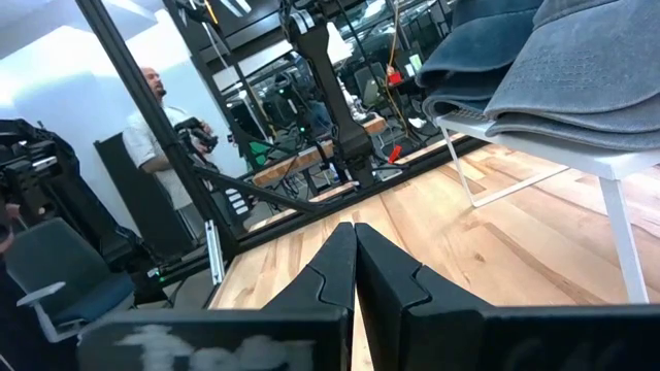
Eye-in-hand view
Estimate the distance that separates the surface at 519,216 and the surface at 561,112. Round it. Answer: 0.30 meters
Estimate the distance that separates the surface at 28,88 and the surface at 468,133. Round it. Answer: 3.65 meters
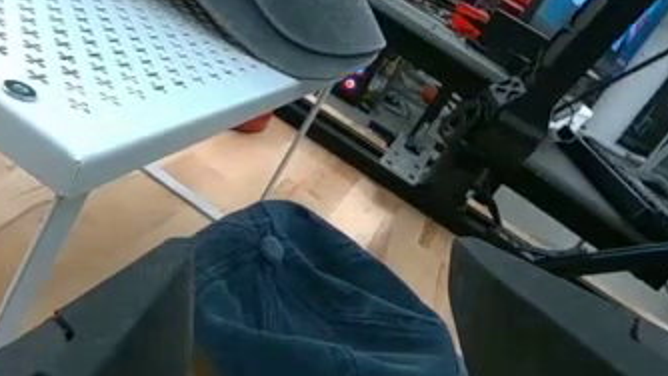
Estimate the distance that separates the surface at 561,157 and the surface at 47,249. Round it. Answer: 1.15 meters
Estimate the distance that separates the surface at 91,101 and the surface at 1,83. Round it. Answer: 0.03 meters
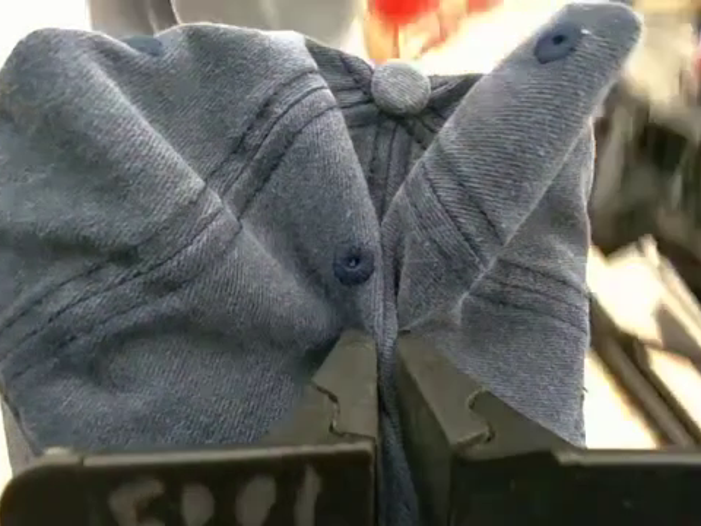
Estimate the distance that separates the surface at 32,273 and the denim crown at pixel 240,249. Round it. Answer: 0.05 meters
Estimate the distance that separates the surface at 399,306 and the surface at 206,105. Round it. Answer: 0.07 meters
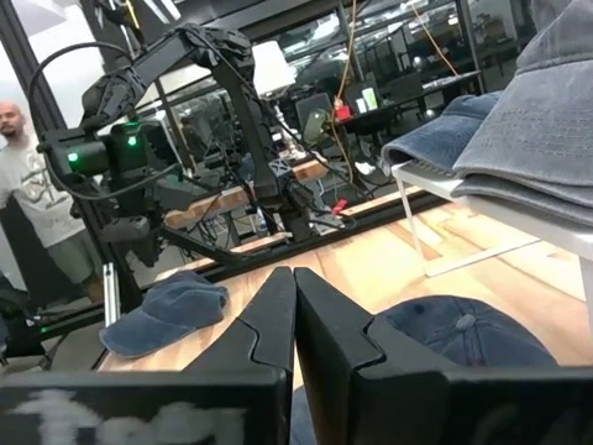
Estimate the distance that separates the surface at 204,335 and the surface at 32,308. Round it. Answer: 0.48 meters
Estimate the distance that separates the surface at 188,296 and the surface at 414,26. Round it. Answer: 3.75 meters
